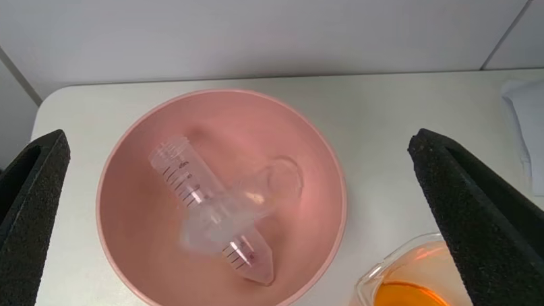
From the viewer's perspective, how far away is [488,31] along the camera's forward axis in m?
0.35

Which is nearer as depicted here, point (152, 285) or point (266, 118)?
point (152, 285)

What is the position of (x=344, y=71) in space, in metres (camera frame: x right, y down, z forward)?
(0.061, -0.071, 0.391)

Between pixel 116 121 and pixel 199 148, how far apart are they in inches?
3.96

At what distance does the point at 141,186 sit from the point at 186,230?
0.04 m

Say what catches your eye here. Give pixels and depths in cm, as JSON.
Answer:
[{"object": "pink bowl", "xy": [130, 268], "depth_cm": 24.8}]

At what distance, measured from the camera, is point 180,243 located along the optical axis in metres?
0.31

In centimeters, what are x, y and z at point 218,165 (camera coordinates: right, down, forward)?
(-4.0, 0.9, 31.9)

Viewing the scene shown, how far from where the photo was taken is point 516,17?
0.34 m

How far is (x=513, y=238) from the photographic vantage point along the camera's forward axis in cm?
8.7

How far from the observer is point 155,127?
11.51 inches

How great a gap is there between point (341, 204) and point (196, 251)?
0.11 meters

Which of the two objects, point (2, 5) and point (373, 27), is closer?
point (2, 5)

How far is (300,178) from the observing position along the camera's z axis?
0.988 feet

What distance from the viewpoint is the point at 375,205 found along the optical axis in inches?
13.34

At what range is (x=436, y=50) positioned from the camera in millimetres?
372

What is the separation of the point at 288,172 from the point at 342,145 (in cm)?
7.2
